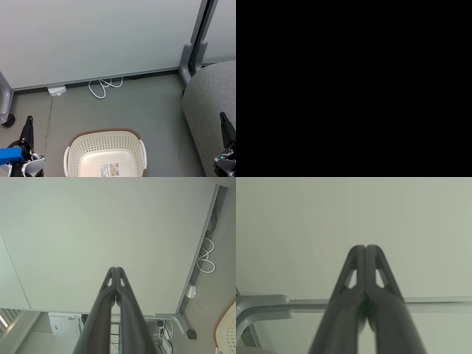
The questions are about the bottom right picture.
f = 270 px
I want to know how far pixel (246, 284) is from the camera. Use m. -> roughly 0.911 m
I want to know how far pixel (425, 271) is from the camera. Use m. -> roughly 0.831 m
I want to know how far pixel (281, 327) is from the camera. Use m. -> roughly 1.056 m
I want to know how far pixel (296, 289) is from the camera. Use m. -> roughly 0.912 m
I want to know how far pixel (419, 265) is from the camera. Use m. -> roughly 0.814 m
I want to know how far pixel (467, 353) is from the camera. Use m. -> roughly 1.065 m
